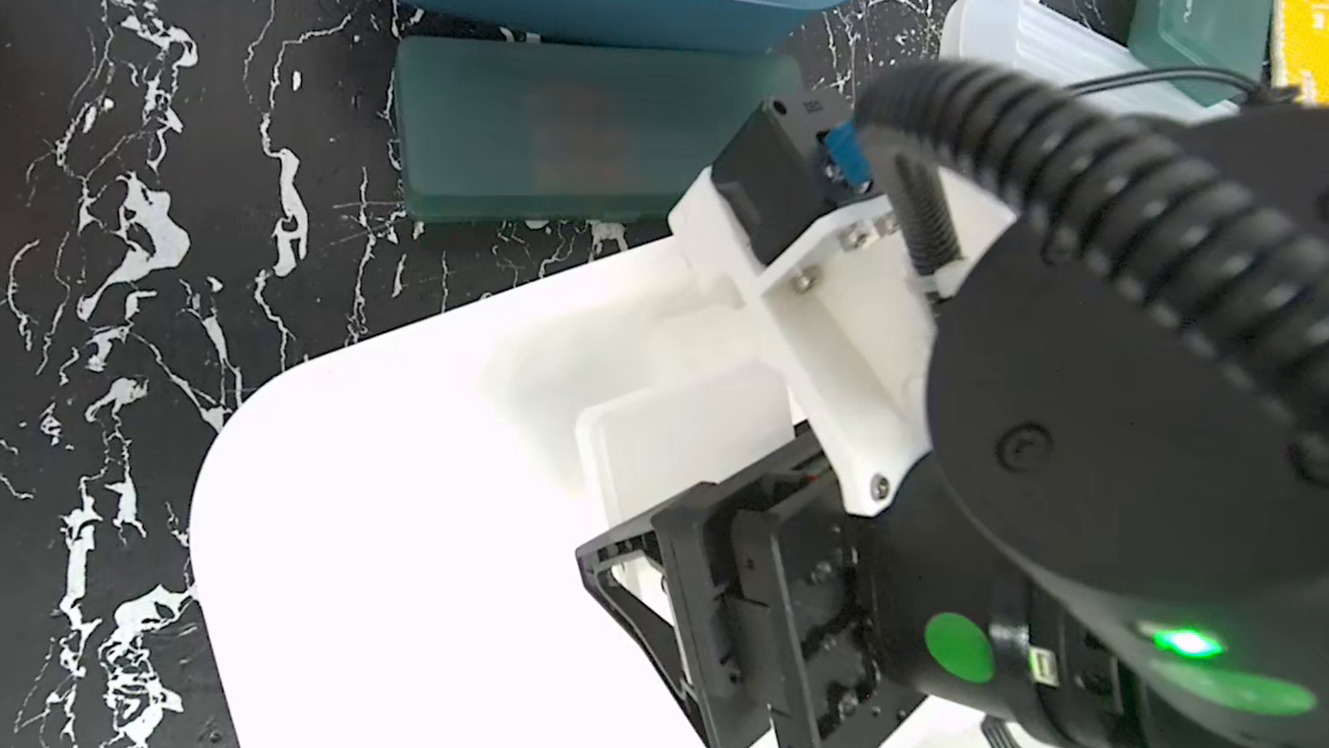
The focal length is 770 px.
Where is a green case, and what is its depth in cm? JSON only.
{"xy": [546, 132], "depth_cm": 33.3}
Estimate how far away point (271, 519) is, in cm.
28.9
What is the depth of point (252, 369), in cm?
30.8
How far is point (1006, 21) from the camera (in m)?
0.43
